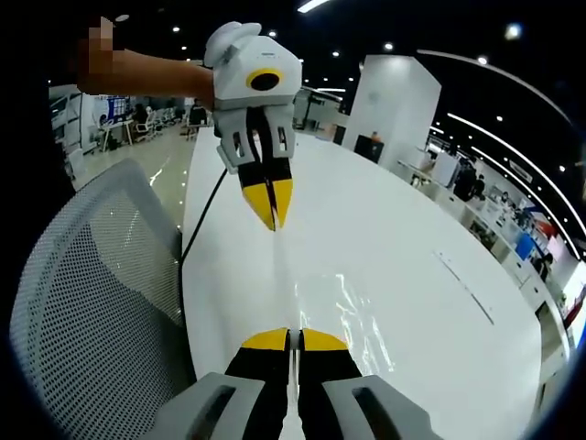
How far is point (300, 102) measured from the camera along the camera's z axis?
15.583 ft

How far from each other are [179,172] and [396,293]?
293.3 cm

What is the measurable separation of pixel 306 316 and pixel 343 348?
6.53 inches

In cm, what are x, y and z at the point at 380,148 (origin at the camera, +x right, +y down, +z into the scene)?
(119.8, -117.4, 225.8)

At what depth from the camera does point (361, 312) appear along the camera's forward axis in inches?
10.06

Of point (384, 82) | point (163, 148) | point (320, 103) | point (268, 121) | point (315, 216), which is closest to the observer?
point (268, 121)

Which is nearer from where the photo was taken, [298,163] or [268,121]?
[268,121]

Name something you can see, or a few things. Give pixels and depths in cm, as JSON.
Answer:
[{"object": "bag", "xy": [352, 316], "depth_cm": 24.7}]

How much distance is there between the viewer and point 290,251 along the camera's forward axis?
0.33 meters

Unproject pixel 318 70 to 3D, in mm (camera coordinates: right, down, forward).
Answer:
(745, -4869, 4153)

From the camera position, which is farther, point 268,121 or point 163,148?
point 163,148

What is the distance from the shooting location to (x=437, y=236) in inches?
21.41

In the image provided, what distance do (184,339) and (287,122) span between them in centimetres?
28.7

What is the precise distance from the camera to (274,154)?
17.5 cm

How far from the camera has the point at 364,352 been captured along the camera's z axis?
20.2 centimetres

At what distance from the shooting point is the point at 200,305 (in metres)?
0.21

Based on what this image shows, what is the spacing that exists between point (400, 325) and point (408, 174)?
110.64 inches

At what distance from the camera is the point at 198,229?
313mm
